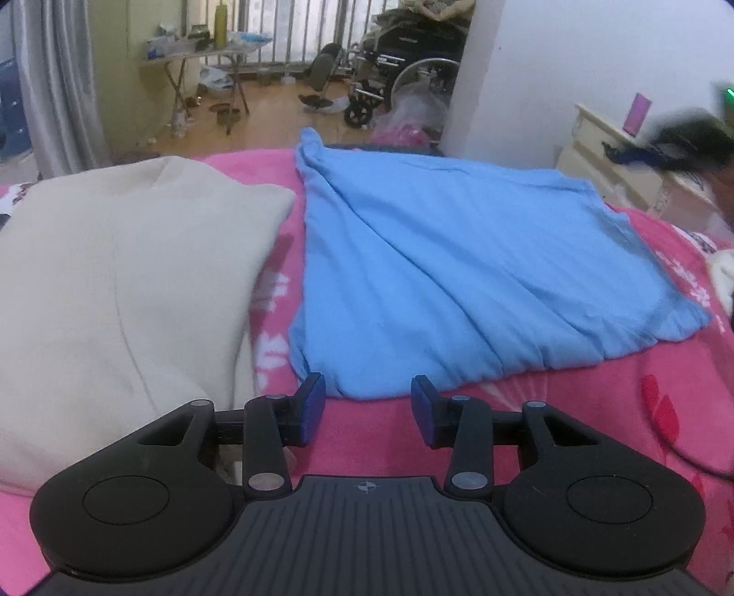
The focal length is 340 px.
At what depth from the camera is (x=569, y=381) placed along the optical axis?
21.5 centimetres

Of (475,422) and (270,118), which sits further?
(270,118)

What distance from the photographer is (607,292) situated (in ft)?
0.950

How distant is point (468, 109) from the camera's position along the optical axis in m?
1.223

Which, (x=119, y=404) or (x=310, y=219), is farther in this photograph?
(x=310, y=219)

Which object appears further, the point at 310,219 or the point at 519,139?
the point at 519,139

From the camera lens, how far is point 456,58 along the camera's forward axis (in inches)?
50.77

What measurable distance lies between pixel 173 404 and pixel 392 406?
0.115m

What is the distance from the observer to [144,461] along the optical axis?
0.058 m

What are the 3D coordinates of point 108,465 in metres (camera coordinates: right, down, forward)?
(-0.058, 0.036, 0.053)

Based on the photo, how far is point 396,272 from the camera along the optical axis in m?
0.243

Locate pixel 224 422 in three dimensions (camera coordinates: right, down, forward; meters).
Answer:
(-0.041, 0.034, 0.088)

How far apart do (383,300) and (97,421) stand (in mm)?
176

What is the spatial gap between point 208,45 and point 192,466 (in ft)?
5.871

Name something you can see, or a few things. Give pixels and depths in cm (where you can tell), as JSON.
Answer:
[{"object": "light blue garment", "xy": [459, 257], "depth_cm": 26.9}, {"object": "cluttered folding table", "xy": [197, 51], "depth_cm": 111.7}, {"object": "grey curtain", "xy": [55, 92]}, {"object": "white dresser", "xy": [598, 169], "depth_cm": 94.6}, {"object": "folded cream garment", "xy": [115, 284], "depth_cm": 13.8}, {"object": "wheelchair", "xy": [404, 69], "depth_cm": 139.4}]

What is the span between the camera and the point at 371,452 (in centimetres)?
16.4

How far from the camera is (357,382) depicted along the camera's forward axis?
183mm

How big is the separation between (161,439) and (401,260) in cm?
20.7
